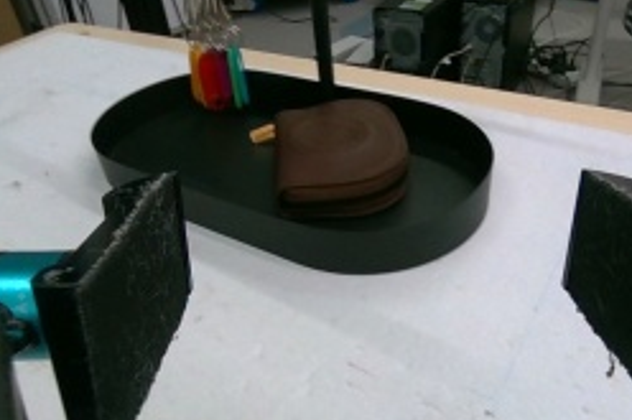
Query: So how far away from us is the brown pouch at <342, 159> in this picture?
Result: About 33.8 centimeters.
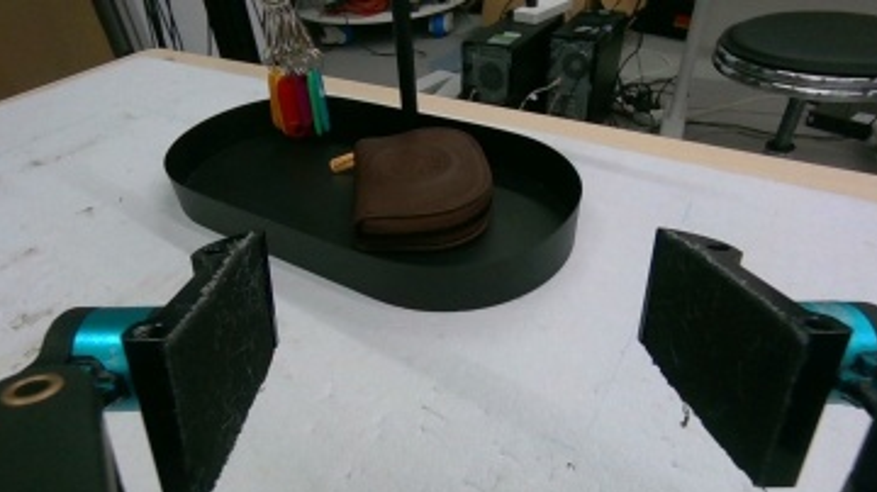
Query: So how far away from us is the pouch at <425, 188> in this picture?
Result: About 30.9 centimeters.
